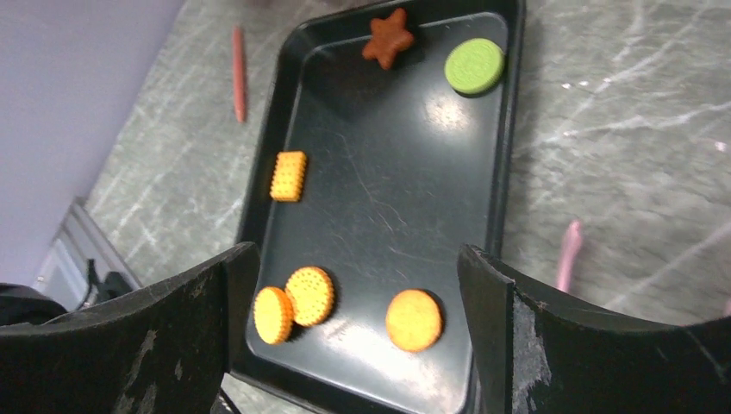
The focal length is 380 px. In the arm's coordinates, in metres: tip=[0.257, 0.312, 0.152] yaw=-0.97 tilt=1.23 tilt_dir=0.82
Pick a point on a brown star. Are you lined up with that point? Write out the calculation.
Brown star: at (391, 39)
Going straight down, the gripper lands at: (465, 282)
Gap right in the image ~ -0.042 m
Gap up in the image ~ 0.204 m
Image right, in the arm's axes = (cos(yaw), sin(yaw)) = (cos(-0.97), sin(-0.97)) = (0.565, -0.825)
Image up, in the arm's axes = (-sin(yaw), cos(yaw)) = (0.825, 0.565)
Move = gap right * image right + gap up * image up = -0.042 * (0.565, -0.825) + 0.204 * (0.825, 0.565) = (0.145, 0.150) m
Target = tip + move = (0.257, 0.312) + (0.145, 0.150) = (0.402, 0.462) m
Distance to move = sqrt(0.145**2 + 0.150**2) = 0.209 m
Lined up (within 0.02 m)? 0.209 >= 0.02, so no
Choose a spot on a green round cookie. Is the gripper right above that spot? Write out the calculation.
Green round cookie: at (476, 59)
Going straight down, the gripper lands at: (465, 282)
Gap right in the image ~ 0.024 m
Gap up in the image ~ 0.166 m
Image right, in the arm's axes = (cos(yaw), sin(yaw)) = (cos(-0.97), sin(-0.97)) = (0.565, -0.825)
Image up, in the arm's axes = (-sin(yaw), cos(yaw)) = (0.825, 0.565)
Move = gap right * image right + gap up * image up = 0.024 * (0.565, -0.825) + 0.166 * (0.825, 0.565) = (0.151, 0.074) m
Target = tip + move = (0.257, 0.312) + (0.151, 0.074) = (0.408, 0.386) m
Distance to move = sqrt(0.151**2 + 0.074**2) = 0.168 m
Lined up (within 0.02 m)? 0.168 >= 0.02, so no
